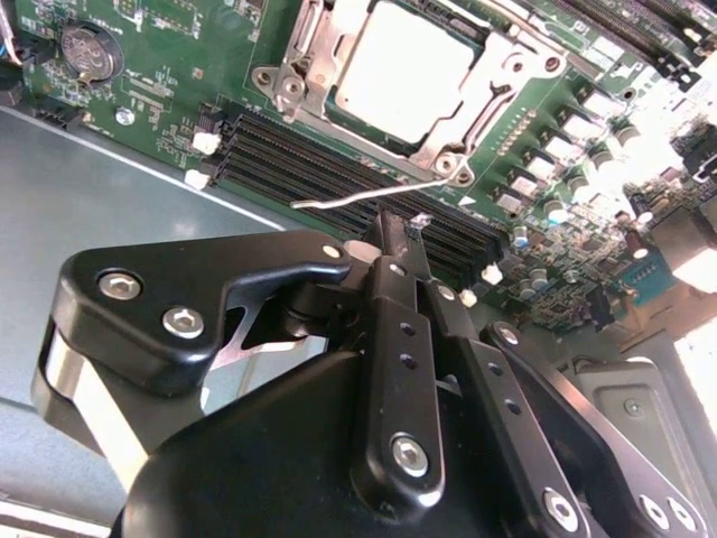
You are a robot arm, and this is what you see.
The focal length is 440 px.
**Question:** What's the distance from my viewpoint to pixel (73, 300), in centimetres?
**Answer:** About 7 centimetres from the camera.

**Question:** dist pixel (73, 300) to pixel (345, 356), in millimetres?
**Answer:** Roughly 48 millimetres.

